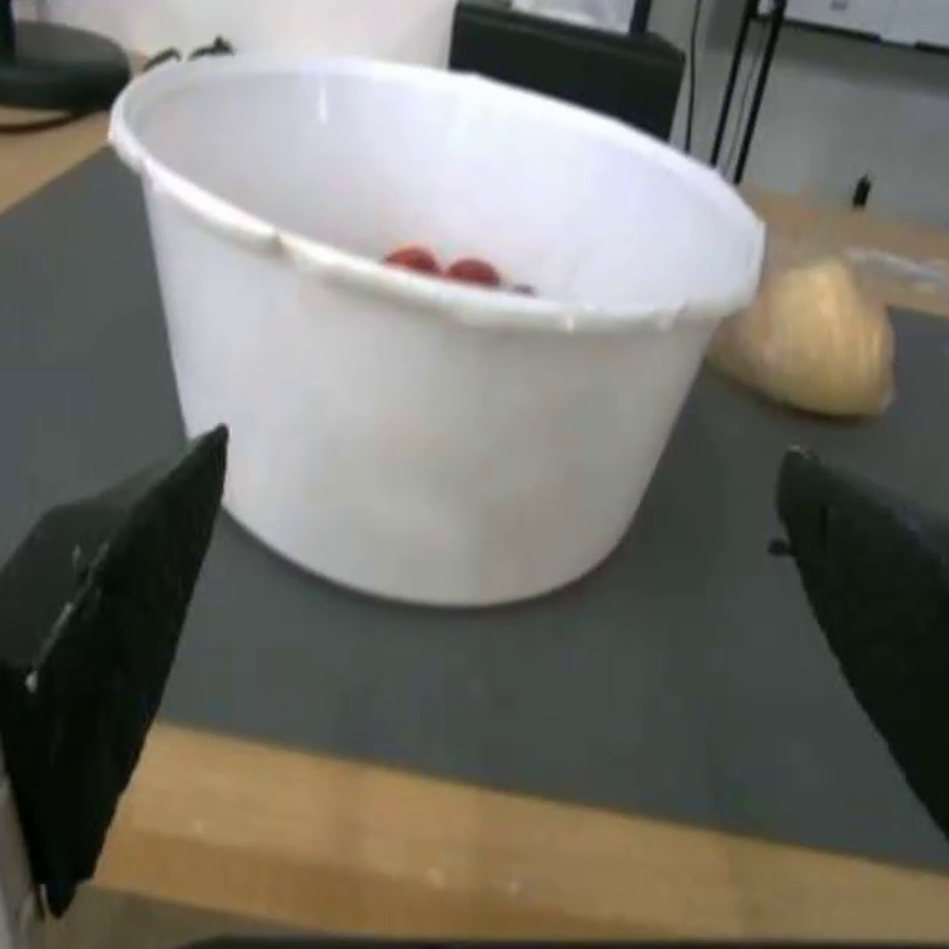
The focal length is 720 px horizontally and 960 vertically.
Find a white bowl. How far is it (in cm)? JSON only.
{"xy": [447, 442], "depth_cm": 19.9}
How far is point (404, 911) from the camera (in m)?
0.175
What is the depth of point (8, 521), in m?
0.236
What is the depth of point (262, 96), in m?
0.326
